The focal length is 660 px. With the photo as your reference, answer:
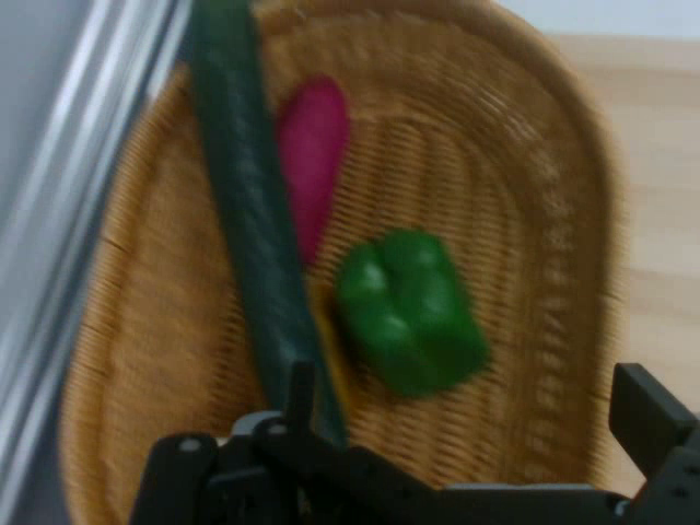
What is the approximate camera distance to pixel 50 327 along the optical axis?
54.6 centimetres

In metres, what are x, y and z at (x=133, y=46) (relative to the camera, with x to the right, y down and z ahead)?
(-0.185, -0.184, 0.569)

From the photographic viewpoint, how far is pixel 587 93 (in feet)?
1.042

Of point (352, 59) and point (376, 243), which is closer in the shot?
point (376, 243)

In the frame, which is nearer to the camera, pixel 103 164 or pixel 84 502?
pixel 84 502

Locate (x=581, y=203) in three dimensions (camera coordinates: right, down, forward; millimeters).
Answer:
(114, -29, 330)

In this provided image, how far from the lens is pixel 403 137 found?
40.5 centimetres

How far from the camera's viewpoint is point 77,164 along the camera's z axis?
550 mm

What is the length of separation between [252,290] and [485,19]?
185 millimetres

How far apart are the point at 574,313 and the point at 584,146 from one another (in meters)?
0.081

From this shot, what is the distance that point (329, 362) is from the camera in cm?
33.2

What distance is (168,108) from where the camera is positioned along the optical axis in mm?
375

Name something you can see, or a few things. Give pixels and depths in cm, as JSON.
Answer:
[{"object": "green bell pepper", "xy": [410, 313], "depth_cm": 31.4}, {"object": "magenta vegetable", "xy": [311, 153], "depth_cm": 37.2}, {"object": "basket", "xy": [526, 165], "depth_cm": 37.2}, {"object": "cucumber", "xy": [246, 197], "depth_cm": 31.6}]

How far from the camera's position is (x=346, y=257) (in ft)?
1.078

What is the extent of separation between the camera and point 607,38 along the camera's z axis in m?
0.399

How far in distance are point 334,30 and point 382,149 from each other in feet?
0.244

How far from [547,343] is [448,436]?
73 millimetres

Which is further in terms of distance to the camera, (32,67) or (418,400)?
(32,67)
